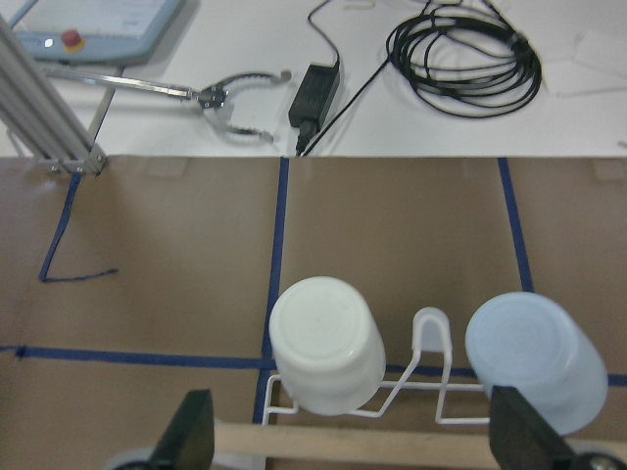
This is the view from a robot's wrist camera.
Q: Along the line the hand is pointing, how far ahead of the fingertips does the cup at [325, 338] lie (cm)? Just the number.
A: 8.6
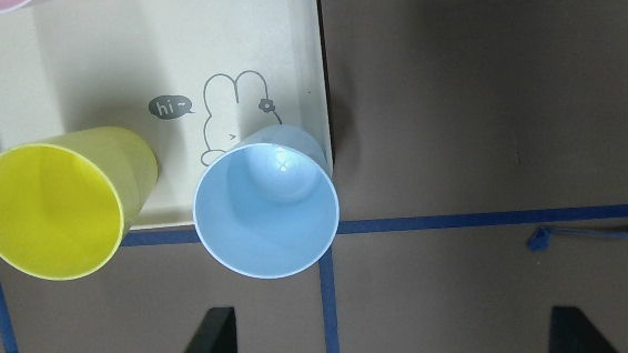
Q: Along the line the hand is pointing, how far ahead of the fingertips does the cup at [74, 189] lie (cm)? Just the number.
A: 16.2
